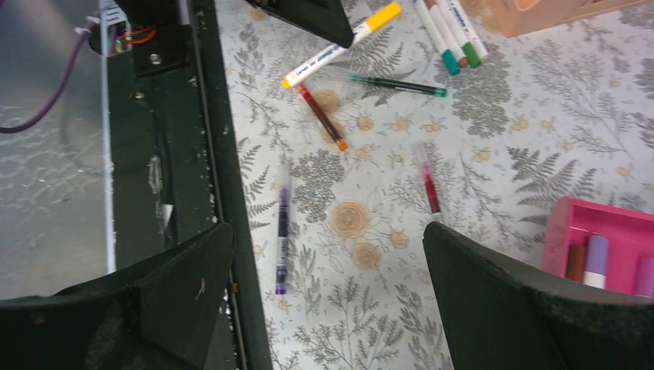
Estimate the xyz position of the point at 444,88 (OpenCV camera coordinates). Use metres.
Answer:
(0.134, -0.117, 0.388)

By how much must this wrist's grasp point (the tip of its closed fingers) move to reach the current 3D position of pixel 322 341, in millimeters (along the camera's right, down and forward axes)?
(-6, 131, 175)

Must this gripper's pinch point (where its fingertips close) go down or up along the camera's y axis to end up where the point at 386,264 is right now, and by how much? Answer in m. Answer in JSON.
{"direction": "down", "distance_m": 0.059}

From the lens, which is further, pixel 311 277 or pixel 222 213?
pixel 222 213

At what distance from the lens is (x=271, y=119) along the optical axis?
405mm

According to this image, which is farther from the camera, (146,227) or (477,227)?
(146,227)

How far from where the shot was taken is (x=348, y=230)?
1.164 feet

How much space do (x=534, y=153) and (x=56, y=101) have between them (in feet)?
1.981

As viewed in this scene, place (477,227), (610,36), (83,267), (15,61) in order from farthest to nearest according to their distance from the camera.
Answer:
(15,61), (610,36), (83,267), (477,227)

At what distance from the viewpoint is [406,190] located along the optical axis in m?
0.362

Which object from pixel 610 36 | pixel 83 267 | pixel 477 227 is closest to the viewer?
pixel 477 227

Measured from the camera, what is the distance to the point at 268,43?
440 millimetres

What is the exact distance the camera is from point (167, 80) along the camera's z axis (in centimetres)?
43.5

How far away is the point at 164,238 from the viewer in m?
0.369

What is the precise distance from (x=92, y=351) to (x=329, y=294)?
0.289 meters

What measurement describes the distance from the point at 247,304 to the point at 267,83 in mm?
265

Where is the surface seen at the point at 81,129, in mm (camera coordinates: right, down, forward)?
(-322, -77, 426)

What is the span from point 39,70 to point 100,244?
0.949 feet

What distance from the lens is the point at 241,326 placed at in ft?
1.112

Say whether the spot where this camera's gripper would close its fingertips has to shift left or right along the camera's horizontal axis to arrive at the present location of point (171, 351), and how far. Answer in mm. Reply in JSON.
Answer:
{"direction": "left", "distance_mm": 43}

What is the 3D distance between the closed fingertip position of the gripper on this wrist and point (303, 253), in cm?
21.1

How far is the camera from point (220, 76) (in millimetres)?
435

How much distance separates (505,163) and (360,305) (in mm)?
217

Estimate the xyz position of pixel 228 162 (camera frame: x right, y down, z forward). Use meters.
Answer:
(-0.121, -0.032, 0.399)

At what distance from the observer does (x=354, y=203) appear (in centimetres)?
36.3

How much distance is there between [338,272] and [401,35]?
0.304 m

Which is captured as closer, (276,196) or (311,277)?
(311,277)
